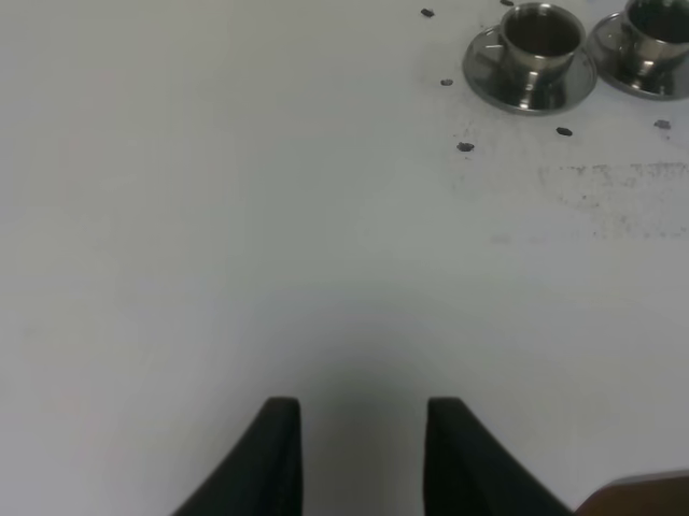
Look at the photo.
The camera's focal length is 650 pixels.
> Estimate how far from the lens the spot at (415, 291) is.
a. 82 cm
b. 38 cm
b
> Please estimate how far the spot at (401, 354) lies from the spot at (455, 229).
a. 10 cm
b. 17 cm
a
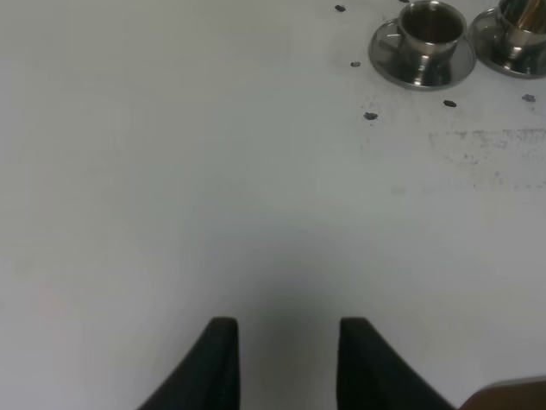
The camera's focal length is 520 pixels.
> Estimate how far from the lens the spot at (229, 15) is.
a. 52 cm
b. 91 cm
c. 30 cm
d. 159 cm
a
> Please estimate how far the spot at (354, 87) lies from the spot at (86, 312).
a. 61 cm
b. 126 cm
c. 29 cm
c
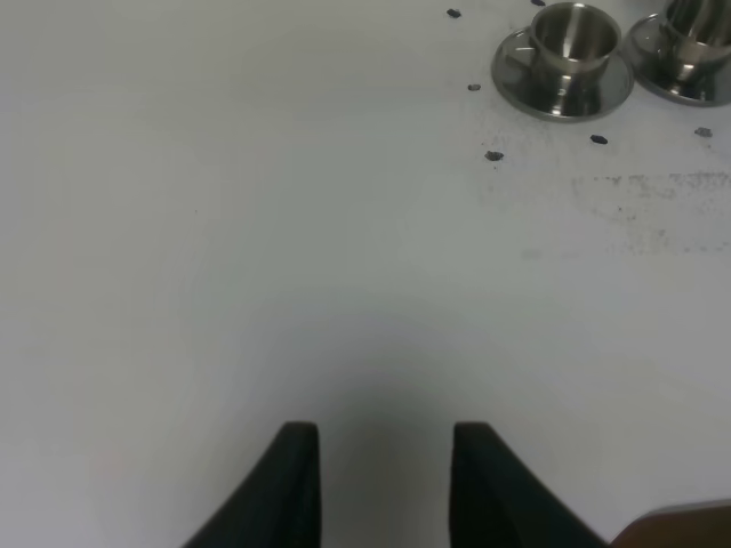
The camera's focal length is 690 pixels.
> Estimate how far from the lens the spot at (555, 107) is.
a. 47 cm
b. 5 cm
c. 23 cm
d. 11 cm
a
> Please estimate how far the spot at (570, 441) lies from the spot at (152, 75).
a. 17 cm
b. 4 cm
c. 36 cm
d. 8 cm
c
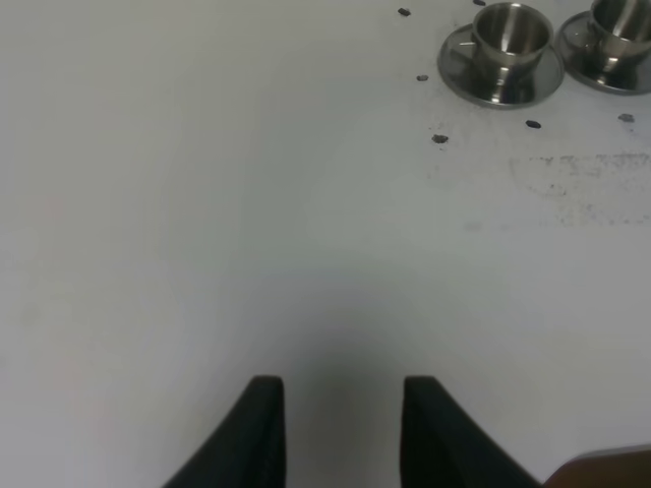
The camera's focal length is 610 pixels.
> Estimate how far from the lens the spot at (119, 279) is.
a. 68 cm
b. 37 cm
b
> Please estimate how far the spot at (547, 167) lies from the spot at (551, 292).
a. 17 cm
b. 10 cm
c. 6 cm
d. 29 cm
b
